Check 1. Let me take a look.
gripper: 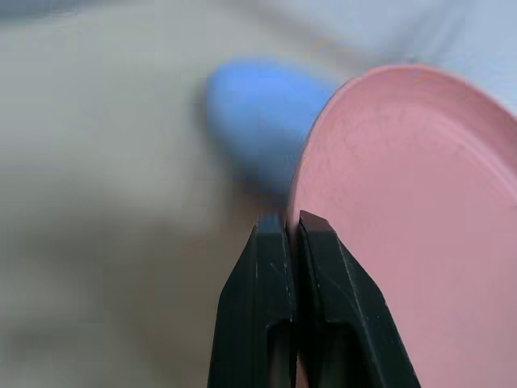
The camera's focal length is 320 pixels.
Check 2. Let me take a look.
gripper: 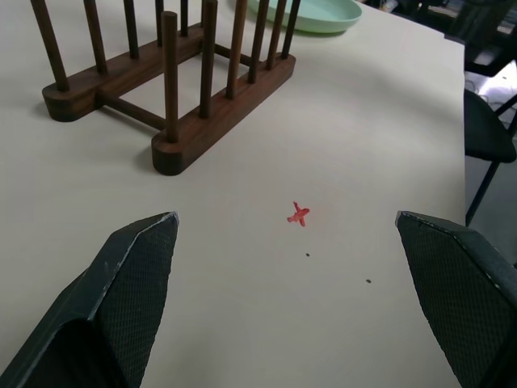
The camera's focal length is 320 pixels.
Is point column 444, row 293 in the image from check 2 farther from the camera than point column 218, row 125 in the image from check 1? nope
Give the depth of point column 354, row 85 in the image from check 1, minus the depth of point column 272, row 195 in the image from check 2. -8.0 cm
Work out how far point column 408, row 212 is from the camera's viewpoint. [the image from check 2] about 9.7 cm
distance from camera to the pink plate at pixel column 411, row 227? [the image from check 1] about 14.8 cm
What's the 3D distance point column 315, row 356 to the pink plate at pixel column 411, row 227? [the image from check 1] about 10.4 cm
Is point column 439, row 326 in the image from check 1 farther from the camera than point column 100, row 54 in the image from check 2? nope
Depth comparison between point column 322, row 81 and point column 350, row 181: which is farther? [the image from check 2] point column 322, row 81
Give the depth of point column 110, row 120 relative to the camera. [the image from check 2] about 23.8 cm
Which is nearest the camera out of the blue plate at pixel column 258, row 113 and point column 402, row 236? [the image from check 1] point column 402, row 236
